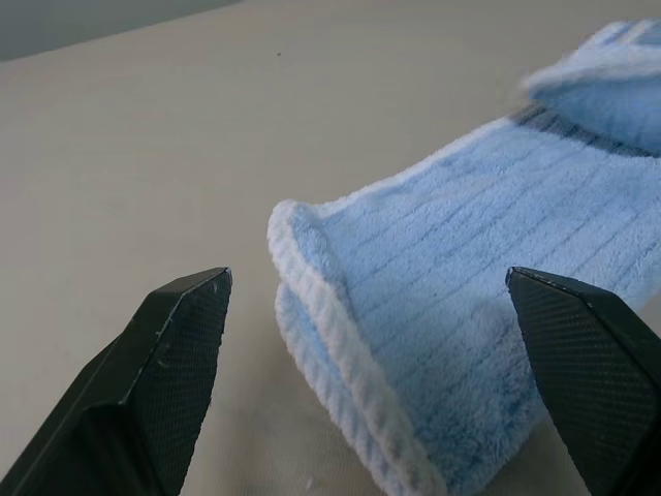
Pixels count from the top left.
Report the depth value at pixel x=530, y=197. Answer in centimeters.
15.2
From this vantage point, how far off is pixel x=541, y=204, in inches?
5.9
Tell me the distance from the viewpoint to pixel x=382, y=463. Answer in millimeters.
89
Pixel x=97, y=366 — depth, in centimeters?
6.1
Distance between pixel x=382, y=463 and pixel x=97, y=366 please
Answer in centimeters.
6.2
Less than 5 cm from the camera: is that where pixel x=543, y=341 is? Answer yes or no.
No.
